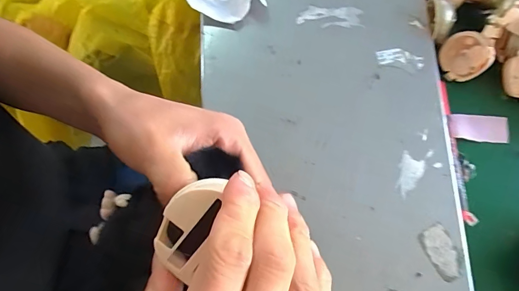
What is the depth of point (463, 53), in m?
0.362
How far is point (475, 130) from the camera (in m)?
0.369
